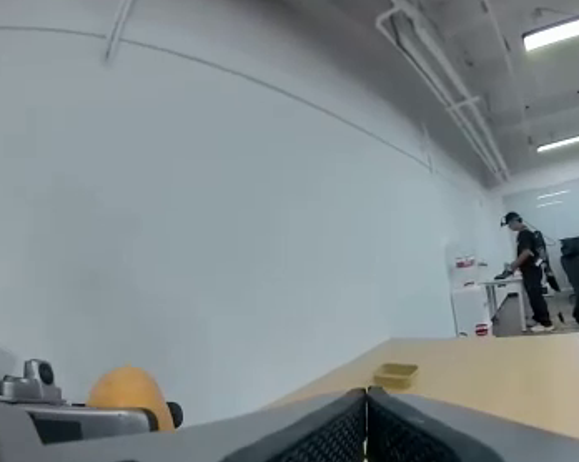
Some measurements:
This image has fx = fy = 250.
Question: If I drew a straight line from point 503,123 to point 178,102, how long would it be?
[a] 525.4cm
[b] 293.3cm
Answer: a

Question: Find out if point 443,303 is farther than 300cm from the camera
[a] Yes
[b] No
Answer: b

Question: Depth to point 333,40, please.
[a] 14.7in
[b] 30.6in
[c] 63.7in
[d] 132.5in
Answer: c

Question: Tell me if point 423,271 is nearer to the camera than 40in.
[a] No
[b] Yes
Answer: a

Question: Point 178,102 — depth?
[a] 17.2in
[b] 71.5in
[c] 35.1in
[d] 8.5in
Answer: c

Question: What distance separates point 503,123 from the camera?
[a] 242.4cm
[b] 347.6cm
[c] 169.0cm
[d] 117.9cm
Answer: b

